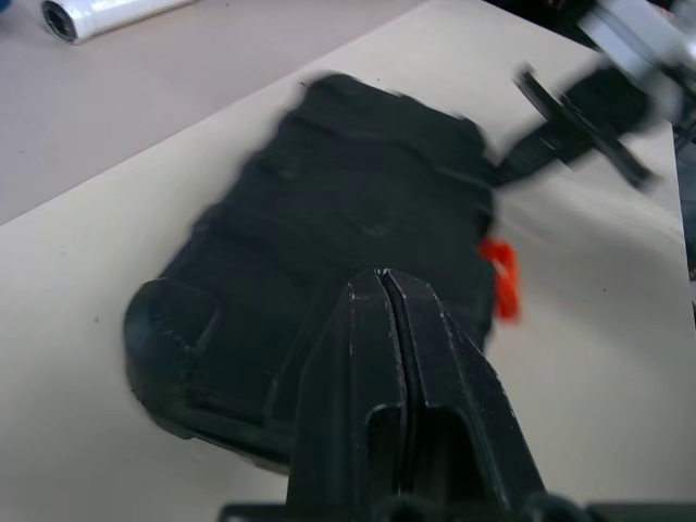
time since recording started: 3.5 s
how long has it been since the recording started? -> it's been 3.5 seconds.
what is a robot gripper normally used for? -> it's used for grabbing, holding and moving things.
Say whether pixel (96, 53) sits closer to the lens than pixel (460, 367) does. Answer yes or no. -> no
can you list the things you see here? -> a dark case-like object, a small red-orange piece, two black grippers, a pale table and a whitish roll or tube.
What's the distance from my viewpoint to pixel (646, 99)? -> Looks like 23.1 centimeters.
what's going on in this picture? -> a dark, bulky case-like object lies on a pale table, with a black gripper in front of it and another robot gripper blurred at the upper right.
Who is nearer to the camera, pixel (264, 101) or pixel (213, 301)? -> Pixel (213, 301) is in front.
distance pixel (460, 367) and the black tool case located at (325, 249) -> About 11.3 centimeters.
